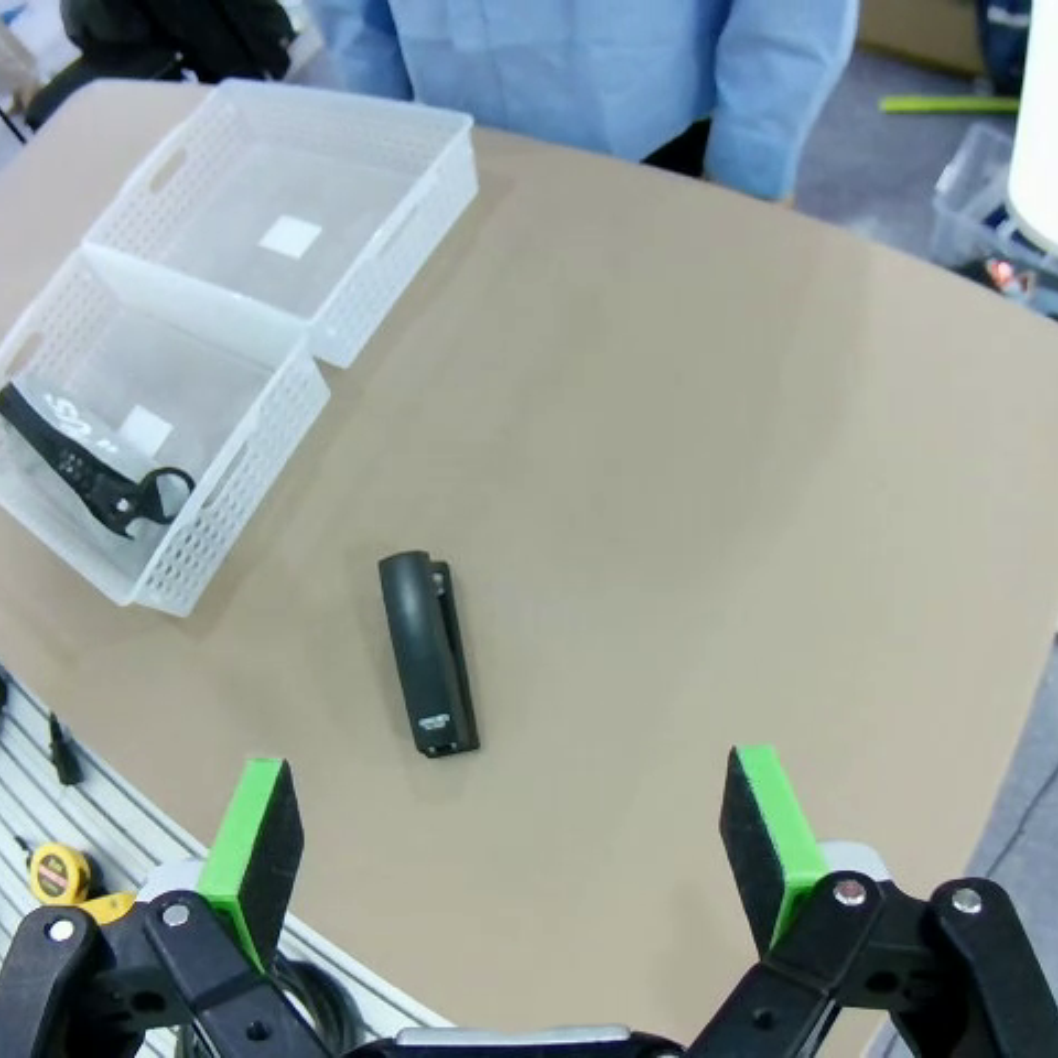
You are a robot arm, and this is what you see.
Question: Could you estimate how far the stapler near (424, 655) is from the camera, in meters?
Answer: about 0.439 m

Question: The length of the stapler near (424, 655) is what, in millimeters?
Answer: about 116 mm

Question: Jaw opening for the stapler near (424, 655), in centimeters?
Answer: about 3.9 cm

